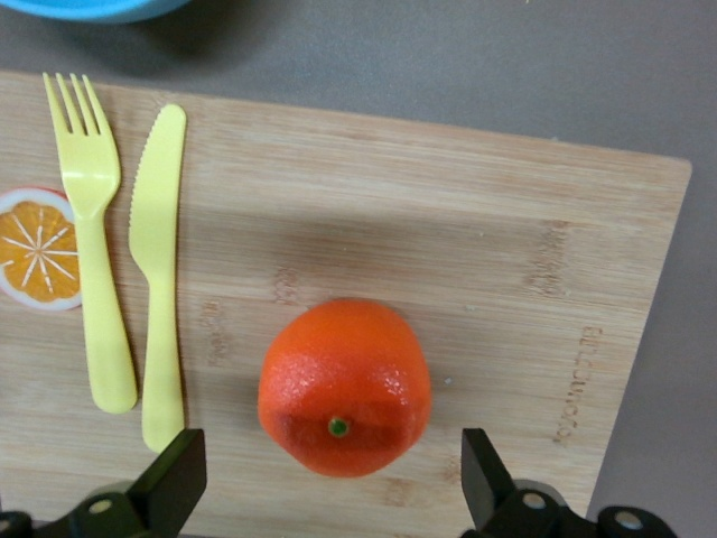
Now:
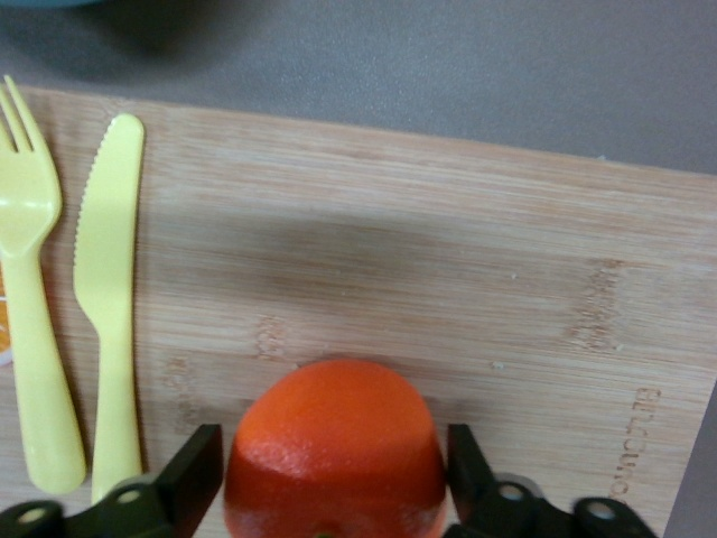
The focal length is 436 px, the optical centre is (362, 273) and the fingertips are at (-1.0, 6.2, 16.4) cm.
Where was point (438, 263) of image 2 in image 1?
[421, 224]
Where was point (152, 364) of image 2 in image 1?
[191, 308]
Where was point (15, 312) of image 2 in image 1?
[84, 264]
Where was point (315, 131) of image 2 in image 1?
[322, 118]
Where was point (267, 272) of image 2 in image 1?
[283, 232]
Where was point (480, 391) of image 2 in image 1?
[456, 329]
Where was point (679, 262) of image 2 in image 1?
[614, 223]
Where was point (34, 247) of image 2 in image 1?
[100, 211]
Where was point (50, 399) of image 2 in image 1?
[111, 337]
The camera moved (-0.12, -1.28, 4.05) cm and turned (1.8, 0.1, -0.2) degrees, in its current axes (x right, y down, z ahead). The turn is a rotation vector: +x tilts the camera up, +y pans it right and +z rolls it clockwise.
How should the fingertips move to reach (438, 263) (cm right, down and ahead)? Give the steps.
Same point in image 1: (421, 224)
Lens distortion: small
Corrected for the turn = (421, 224) rotated by (-1.8, -0.1, 0.2) degrees = (420, 238)
Parallax in y = 238 - 263 = -25 px
Pixels from centre = 238 - 273 = -35 px
Depth = (focal length * move down - pixels from centre * move ahead) / parallax = (436 * (-1.28) - (-35) * 4.05) / (-25) = (-558.08 - (-141.75)) / (-25) = -416.33 / (-25) = 16.7 cm
Right of the camera = (x - centre x) * depth / focal length = (438 - 362) * 16.7 / 436 = 2.9 cm
Down from the camera = (y - centre y) * depth / focal length = (263 - 273) * 16.7 / 436 = -0.4 cm
From the fingertips = (right, down, depth) - fingertips = (2.9, -0.4, 16.7) - (-1.0, 6.2, 16.4) = (3.9, -6.6, 0.3) cm
Is that point where the fingertips would close? no
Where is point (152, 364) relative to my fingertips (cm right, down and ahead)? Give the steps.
Same point in image 1: (191, 308)
Lens distortion: small
Corrected for the turn = (191, 308) rotated by (-1.8, -0.1, 0.2) degrees = (189, 321)
Parallax in y = 321 - 364 = -43 px
Pixels from centre = 321 - 273 = 48 px
Depth = (focal length * move down - pixels from centre * move ahead) / parallax = (436 * (-1.28) - 48 * 4.05) / (-43) = (-558.08 - 194.4) / (-43) = -752.48 / (-43) = 17.5 cm
Right of the camera = (x - centre x) * depth / focal length = (152 - 362) * 17.5 / 436 = -8.4 cm
Down from the camera = (y - centre y) * depth / focal length = (364 - 273) * 17.5 / 436 = 3.7 cm
From the fingertips = (right, down, depth) - fingertips = (-8.4, 3.7, 17.5) - (-1.0, 6.2, 16.4) = (-7.4, -2.5, 1.1) cm
Is that point where the fingertips would close? no
